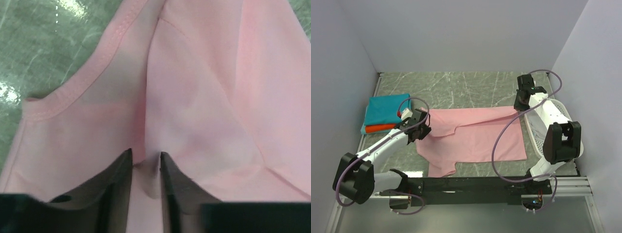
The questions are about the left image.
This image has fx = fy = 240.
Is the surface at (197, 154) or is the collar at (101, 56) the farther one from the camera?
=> The surface at (197, 154)
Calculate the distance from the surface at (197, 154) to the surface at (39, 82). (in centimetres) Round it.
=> ~14 centimetres
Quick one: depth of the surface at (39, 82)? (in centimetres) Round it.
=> ~16 centimetres
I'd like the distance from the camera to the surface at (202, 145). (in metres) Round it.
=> ~0.21 metres
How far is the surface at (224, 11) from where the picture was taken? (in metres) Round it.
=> ~0.19 metres
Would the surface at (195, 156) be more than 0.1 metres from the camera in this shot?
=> Yes
